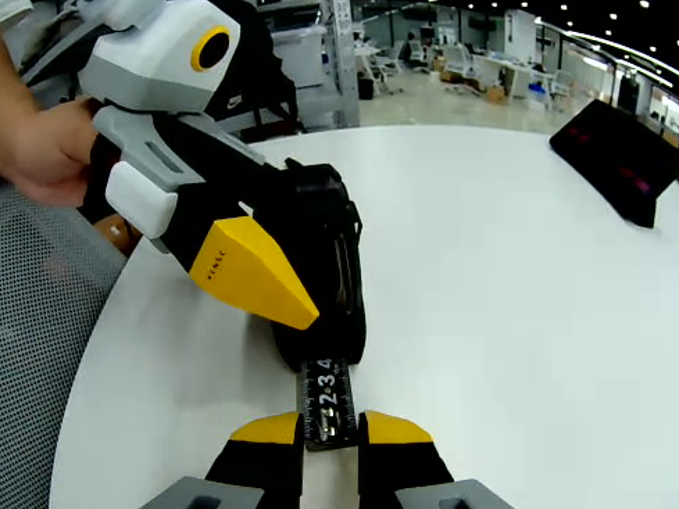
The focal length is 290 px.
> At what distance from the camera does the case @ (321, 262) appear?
About 13.4 centimeters.
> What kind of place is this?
An open-plan office
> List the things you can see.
Tape measure, grippers, white table, black object, mesh chair, hand, office desks
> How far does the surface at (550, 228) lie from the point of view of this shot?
Roughly 21.9 centimeters from the viewpoint.
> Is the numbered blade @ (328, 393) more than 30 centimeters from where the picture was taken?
no
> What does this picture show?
A black and yellow gripper holds a black tape measure over a white table while another gripper grasps the end of its blade, with an office in the background.
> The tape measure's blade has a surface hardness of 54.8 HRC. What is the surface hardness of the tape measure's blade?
The blade's surface hardness is 54.8 HRC.
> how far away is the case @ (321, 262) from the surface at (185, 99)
My estimate is 11.2 centimeters.
